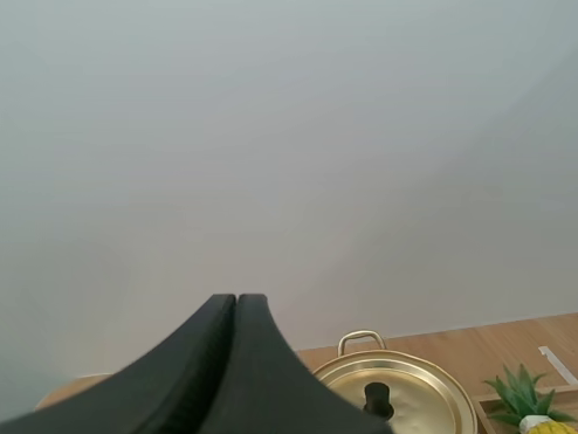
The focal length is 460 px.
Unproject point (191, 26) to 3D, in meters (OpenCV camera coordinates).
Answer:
(-0.103, -0.202, 0.471)

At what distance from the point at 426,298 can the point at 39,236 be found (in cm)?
50.9

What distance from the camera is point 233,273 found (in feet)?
1.97

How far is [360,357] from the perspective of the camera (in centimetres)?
50.5

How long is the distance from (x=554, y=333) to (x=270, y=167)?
0.43m

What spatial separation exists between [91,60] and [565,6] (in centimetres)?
51.5

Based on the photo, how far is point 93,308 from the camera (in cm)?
61.1

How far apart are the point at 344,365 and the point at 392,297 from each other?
157mm

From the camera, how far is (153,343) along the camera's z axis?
639 mm

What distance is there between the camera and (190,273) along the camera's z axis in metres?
0.60

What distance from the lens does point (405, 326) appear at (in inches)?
25.27

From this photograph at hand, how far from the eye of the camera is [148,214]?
560 millimetres

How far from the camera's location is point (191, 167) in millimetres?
537

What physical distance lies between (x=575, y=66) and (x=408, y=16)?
0.20 m

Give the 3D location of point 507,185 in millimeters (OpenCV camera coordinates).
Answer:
(270, -39, 565)

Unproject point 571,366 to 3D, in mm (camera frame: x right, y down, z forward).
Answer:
(335, 178, 550)

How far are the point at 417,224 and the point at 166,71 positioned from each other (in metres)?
0.35

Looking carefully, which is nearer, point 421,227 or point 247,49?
point 247,49

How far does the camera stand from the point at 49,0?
0.45 meters

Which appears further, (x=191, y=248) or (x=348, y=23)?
(x=191, y=248)

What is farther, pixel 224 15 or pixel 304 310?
pixel 304 310
